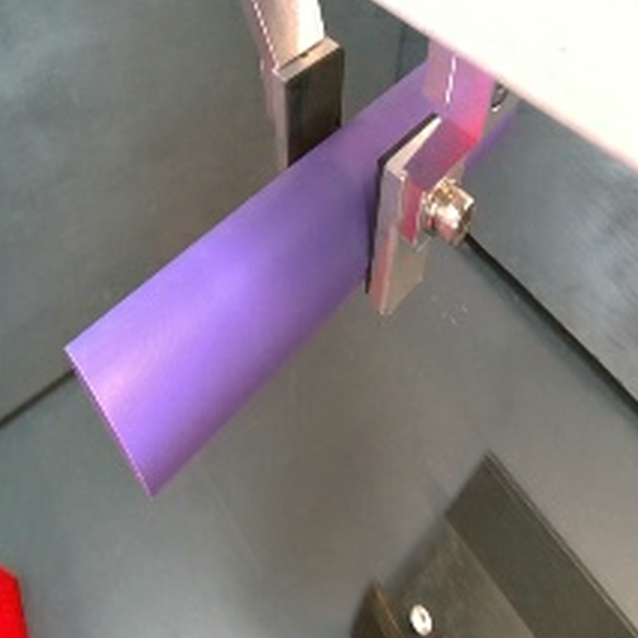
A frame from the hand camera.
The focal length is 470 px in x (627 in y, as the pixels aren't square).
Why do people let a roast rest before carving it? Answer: Resting helps the meat hold on to its juices when it's cut.
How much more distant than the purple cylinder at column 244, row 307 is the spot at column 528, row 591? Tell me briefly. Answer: Roughly 0.135 m.
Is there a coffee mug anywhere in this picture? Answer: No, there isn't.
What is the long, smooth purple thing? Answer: It's a purple cylinder, like a rod or tube.
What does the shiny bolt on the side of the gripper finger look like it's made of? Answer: Metal.
